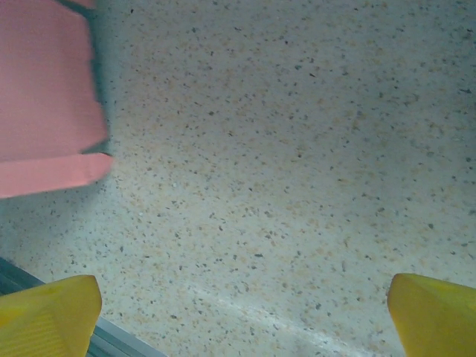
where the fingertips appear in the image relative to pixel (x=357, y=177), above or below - Below.
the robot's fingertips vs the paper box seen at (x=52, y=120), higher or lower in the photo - Lower.
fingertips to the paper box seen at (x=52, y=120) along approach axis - 16.0 centimetres.
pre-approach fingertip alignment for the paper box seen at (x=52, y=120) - 15.2 centimetres to the left, then 1.4 centimetres up.
